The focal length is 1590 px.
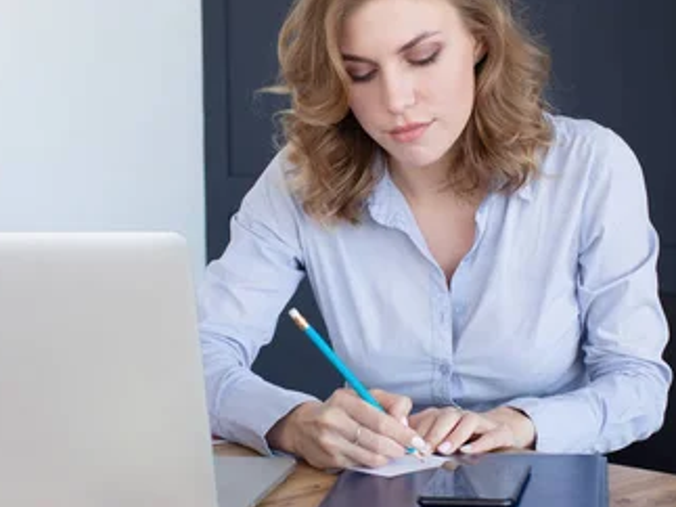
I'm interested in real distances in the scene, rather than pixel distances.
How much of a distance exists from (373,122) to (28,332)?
74cm

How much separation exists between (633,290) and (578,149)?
21 centimetres

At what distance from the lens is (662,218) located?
155 inches

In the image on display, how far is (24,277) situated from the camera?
1341mm

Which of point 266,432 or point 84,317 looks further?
point 266,432

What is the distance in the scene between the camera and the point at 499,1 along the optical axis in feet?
6.93

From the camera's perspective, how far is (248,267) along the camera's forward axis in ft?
7.01

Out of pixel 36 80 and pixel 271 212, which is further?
pixel 36 80

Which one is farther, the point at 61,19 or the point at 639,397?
the point at 61,19

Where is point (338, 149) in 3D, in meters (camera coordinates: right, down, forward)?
(0.00, -0.14, 2.13)

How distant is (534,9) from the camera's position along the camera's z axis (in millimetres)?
4114

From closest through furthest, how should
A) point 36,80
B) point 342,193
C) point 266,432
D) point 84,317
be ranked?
1. point 84,317
2. point 266,432
3. point 342,193
4. point 36,80

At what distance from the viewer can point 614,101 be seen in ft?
13.2

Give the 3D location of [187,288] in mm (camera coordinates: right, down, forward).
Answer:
(-124, 28, 1306)

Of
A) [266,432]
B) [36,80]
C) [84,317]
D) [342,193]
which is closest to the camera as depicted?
[84,317]

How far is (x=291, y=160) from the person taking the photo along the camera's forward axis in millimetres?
2159

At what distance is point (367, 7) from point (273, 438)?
557 millimetres

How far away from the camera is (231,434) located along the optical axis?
1833 mm

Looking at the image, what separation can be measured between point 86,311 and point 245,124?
3.53 meters

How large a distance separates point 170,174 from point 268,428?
3.09 metres

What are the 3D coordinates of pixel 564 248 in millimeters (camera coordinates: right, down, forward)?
(290, -7, 2037)

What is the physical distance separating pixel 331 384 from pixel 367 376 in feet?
8.44

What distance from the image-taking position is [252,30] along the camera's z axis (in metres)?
4.77
